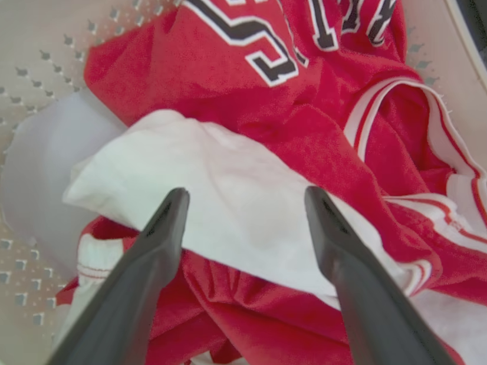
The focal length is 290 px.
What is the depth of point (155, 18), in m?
0.170
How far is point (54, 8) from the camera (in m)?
0.126
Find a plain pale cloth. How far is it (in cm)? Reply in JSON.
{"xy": [39, 165], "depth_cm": 16.9}
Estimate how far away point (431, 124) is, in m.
0.184
